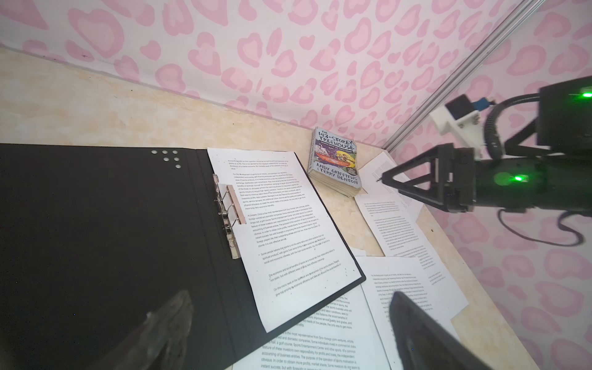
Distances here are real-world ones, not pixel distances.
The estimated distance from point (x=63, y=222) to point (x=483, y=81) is 100 cm.
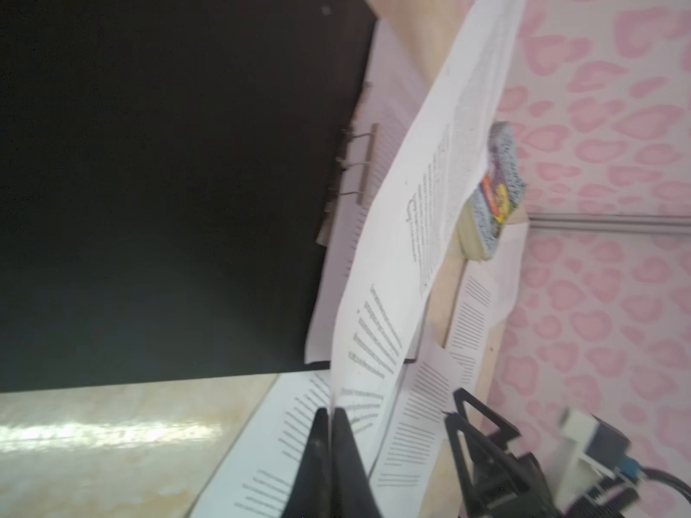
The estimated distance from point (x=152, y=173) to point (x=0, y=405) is 12 cm.
